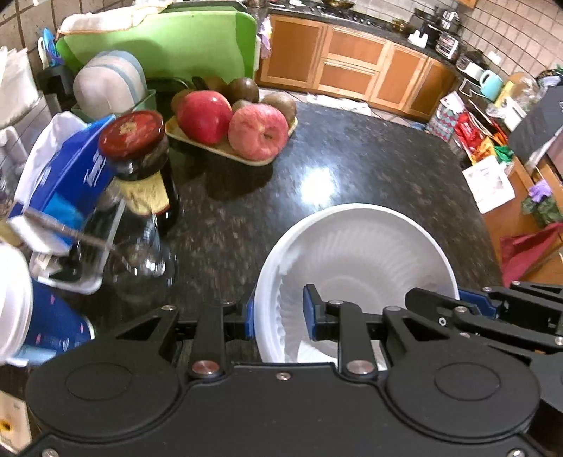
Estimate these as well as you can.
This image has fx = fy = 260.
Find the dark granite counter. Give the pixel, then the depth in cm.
(352, 169), 40.1 cm
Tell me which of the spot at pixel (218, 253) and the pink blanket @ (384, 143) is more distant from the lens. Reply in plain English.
I can't answer that: there isn't a pink blanket in the photo.
